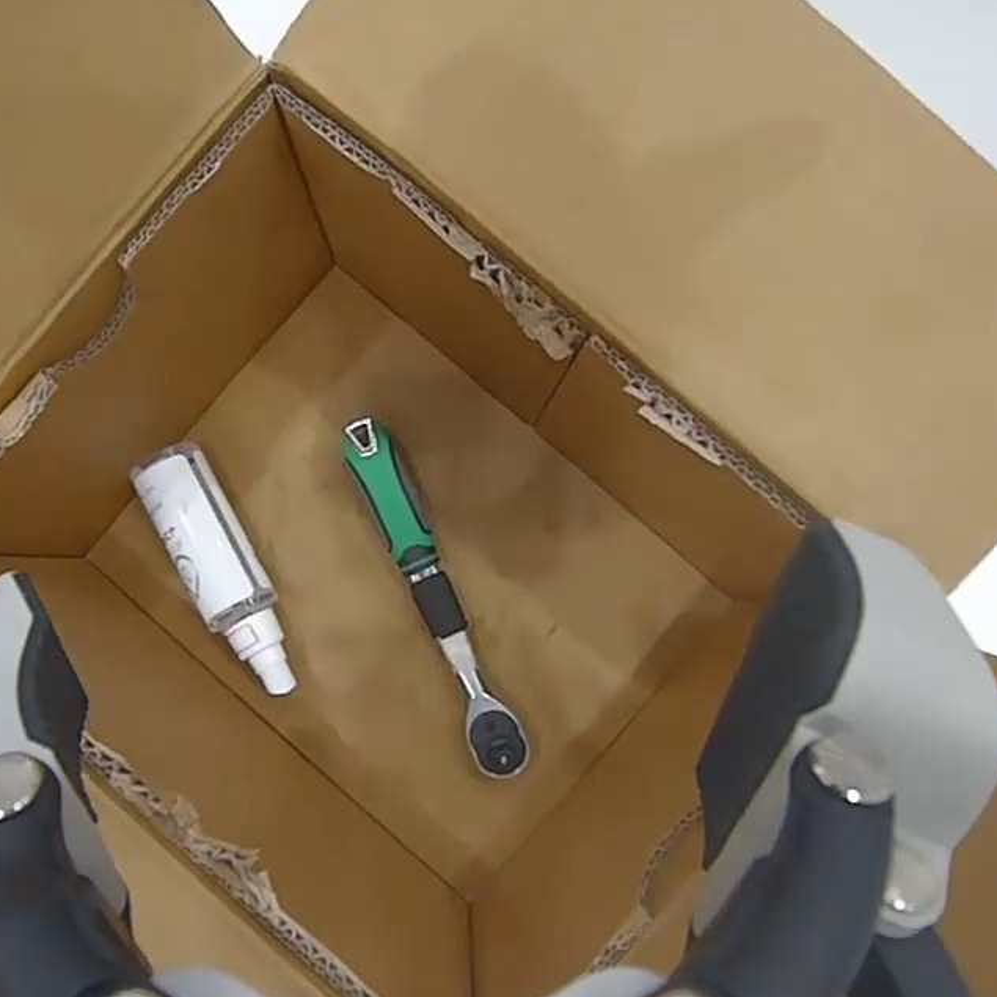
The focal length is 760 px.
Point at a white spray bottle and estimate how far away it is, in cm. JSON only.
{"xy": [206, 570], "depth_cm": 38.0}
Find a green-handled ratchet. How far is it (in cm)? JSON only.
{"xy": [426, 595], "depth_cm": 39.8}
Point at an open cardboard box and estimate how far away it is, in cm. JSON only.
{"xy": [719, 186], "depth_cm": 25.2}
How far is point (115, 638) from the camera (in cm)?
36.4
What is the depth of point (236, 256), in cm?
33.8
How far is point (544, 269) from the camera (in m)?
0.27
